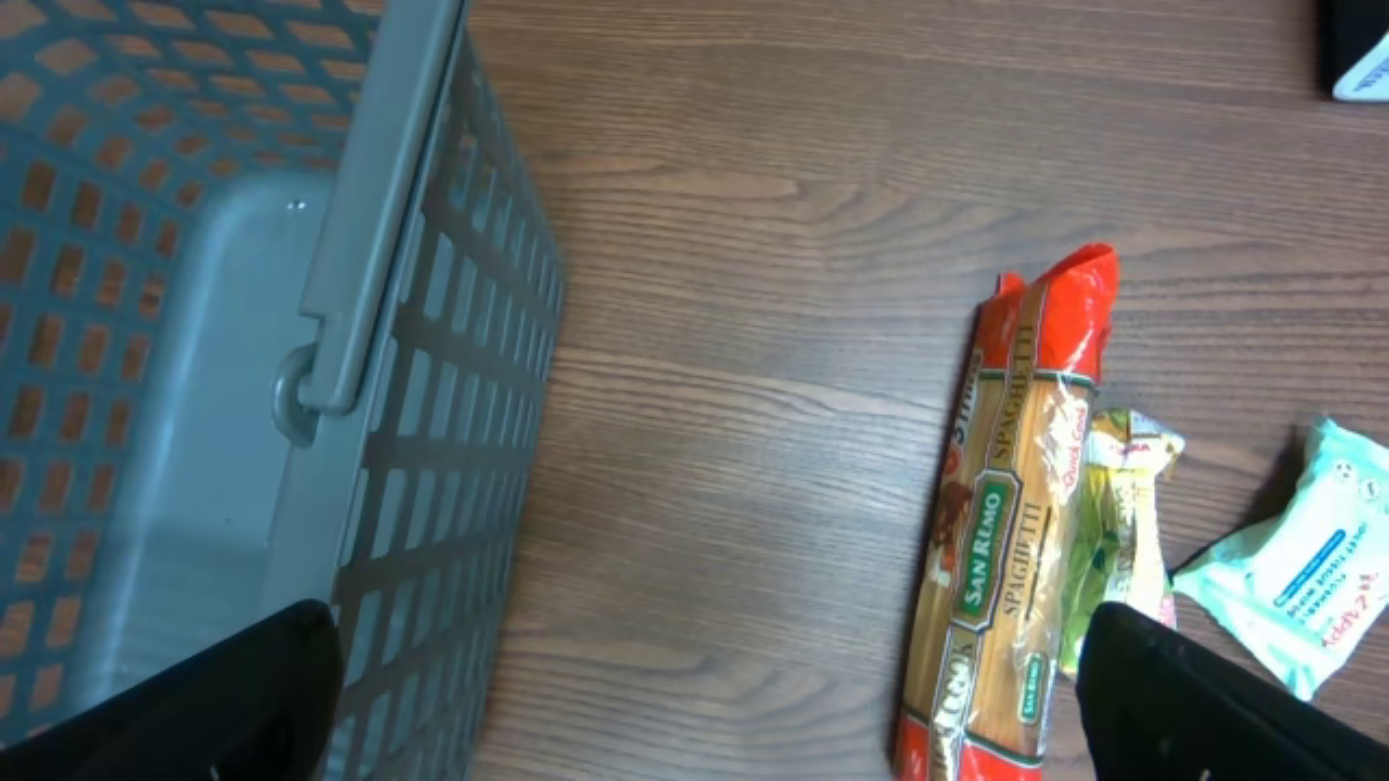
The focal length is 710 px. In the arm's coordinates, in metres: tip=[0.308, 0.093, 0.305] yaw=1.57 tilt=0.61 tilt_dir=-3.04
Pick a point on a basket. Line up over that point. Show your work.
Basket: at (283, 274)
Where the gripper would land: (730, 532)
Gap right in the picture ≈ -0.274 m
Gap up in the picture ≈ 0.151 m
Picture right, in the arm's axes = (cos(yaw), sin(yaw)) = (cos(1.57), sin(1.57)) = (0.001, 1.000)
Picture up, in the arm's axes = (-sin(yaw), cos(yaw)) = (-1.000, 0.001)
Move = gap right × picture right + gap up × picture up = -0.274 × (0.001, 1.000) + 0.151 × (-1.000, 0.001) = (-0.151, -0.274) m
New position = tip + move = (0.308, 0.093) + (-0.151, -0.274) = (0.157, -0.181) m
Distance to move = √((-0.151)² + (-0.274)²) = 0.313 m
Lined up to begin with (within 0.02 m)? 0.313 ≥ 0.02, so no
